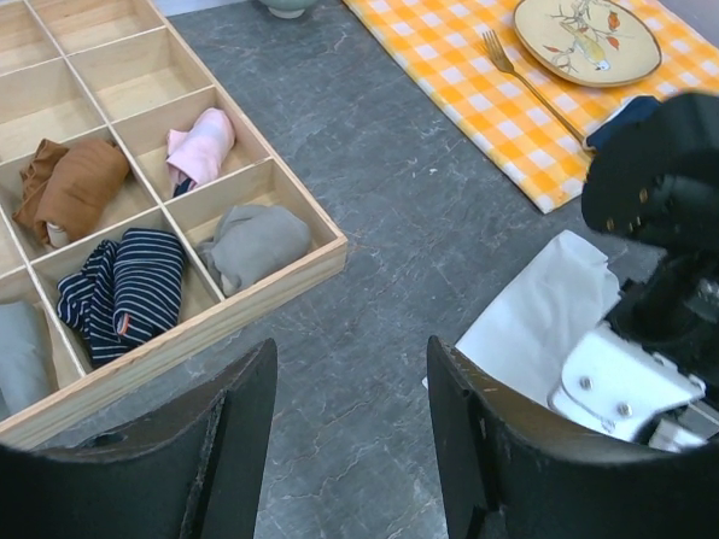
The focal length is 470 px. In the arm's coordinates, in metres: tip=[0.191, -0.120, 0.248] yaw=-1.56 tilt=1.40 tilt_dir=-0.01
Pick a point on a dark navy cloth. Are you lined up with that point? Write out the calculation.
Dark navy cloth: at (121, 302)
Spot straight below the gripper: (324, 471)
Error right in the picture ≈ -0.154 m
Error up in the picture ≈ 0.107 m
Picture right, in the arm's axes = (cos(yaw), sin(yaw)) = (cos(-1.56), sin(-1.56)) = (0.011, -1.000)
Picture up, in the arm's axes = (-sin(yaw), cos(yaw)) = (1.000, 0.011)
Move = error right * picture right + error up * picture up = -0.154 * (0.011, -1.000) + 0.107 * (1.000, 0.011) = (0.105, 0.155) m
Target = tip + move = (0.191, -0.120) + (0.105, 0.155) = (0.296, 0.035) m
Length of the move = sqrt(0.105^2 + 0.155^2) = 0.187 m
Lined up (within 0.02 m)? 0.187 >= 0.02, so no
